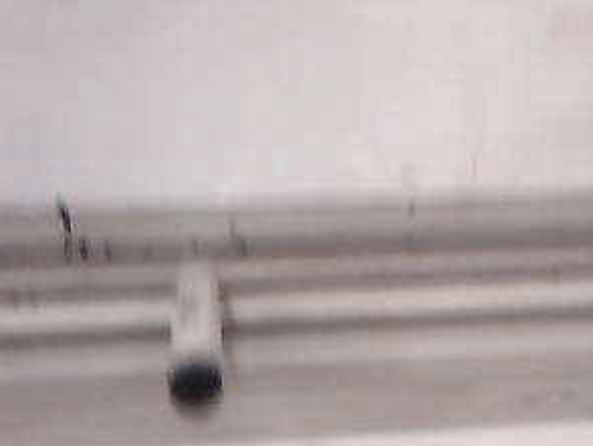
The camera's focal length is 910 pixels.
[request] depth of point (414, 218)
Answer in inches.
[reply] 14.4 in
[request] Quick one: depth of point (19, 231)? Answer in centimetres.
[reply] 36.7 cm
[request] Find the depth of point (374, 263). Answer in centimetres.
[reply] 36.9 cm
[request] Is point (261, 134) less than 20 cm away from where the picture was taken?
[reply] nope
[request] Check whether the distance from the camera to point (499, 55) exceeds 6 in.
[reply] yep
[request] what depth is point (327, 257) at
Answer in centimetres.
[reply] 36.8 cm
